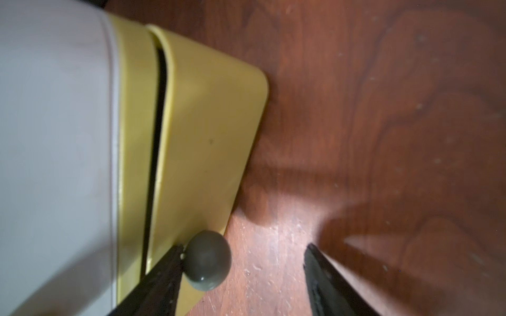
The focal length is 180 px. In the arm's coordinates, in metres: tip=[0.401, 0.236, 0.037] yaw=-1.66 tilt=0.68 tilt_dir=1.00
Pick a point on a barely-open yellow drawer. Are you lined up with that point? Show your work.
Barely-open yellow drawer: at (208, 123)
Going straight down, the gripper lands at: (270, 231)
Offset right in the picture ≈ -0.006 m
Offset up in the picture ≈ 0.066 m
Picture right, in the arm's axes = (cos(yaw), sin(yaw)) = (cos(-1.66), sin(-1.66)) = (-0.089, -0.996)
Picture up, in the arm's axes = (-sin(yaw), cos(yaw)) = (0.996, -0.089)
Move = offset right × picture right + offset up × picture up = -0.006 × (-0.089, -0.996) + 0.066 × (0.996, -0.089) = (0.066, 0.000) m
Goal = tip + move = (0.401, 0.236) + (0.066, 0.000) = (0.467, 0.236) m
Length of the move = √(0.066² + 0.000²) = 0.066 m
Lined up (within 0.02 m)? 0.066 ≥ 0.02, so no
